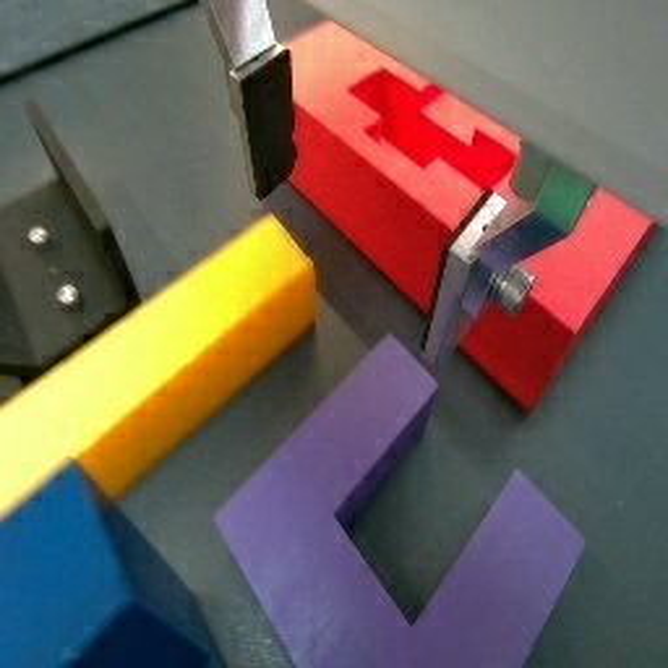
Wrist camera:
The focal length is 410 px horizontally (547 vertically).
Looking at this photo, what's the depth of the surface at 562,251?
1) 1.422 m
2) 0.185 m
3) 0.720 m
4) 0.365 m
2) 0.185 m

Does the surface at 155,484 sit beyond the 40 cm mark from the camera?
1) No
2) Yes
1) No

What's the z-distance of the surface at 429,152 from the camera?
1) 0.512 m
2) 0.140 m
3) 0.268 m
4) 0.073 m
3) 0.268 m

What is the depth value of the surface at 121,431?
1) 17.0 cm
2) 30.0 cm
1) 17.0 cm

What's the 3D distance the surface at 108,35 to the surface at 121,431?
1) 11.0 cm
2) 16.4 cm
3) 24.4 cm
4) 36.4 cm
4) 36.4 cm

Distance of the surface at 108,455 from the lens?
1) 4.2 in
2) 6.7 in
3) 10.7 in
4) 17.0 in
2) 6.7 in

